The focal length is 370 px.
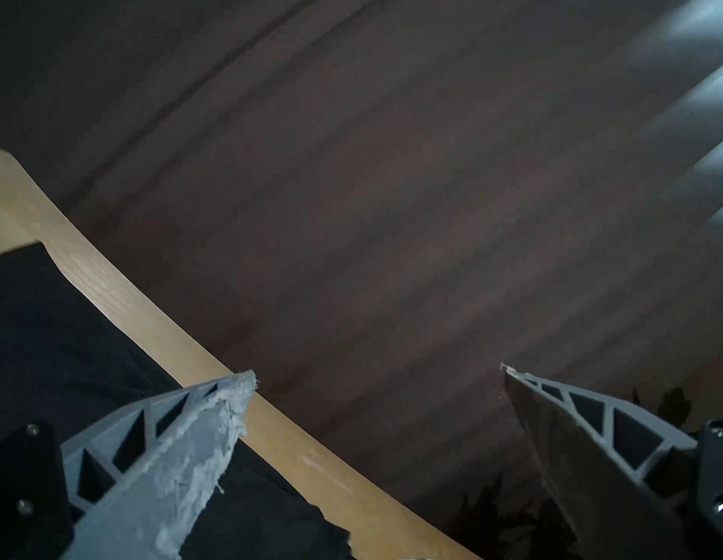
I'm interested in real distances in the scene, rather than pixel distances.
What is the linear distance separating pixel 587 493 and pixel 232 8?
2.918 ft

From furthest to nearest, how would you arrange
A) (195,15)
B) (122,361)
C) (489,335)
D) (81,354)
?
(489,335) → (195,15) → (122,361) → (81,354)

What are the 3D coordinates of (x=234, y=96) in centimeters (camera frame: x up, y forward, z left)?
(38.3, 75.4, 26.9)

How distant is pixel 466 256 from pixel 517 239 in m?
0.153

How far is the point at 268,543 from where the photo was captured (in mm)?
310

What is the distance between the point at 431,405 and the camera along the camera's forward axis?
123.8 cm

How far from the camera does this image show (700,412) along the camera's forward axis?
4.107 feet

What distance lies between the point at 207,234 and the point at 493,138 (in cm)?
73.2

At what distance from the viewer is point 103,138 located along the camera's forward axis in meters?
0.747

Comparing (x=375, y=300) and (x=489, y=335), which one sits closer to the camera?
(x=375, y=300)

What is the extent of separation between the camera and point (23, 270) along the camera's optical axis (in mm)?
263

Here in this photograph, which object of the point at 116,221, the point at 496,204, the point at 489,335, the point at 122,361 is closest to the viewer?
the point at 122,361

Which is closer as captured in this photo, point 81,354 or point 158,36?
point 81,354

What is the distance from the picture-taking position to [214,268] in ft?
3.062

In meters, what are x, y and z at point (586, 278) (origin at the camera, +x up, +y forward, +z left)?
(0.002, 1.079, -0.697)

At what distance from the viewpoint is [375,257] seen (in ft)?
3.204

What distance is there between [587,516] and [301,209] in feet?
2.869

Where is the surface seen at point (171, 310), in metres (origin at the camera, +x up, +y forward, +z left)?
(-0.081, 0.967, 0.498)

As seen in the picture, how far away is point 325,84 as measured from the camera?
0.772 metres

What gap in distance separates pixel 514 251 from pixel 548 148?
0.947 ft

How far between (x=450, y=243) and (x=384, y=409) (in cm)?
60.4

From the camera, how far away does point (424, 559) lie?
565 mm

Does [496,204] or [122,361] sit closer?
[122,361]
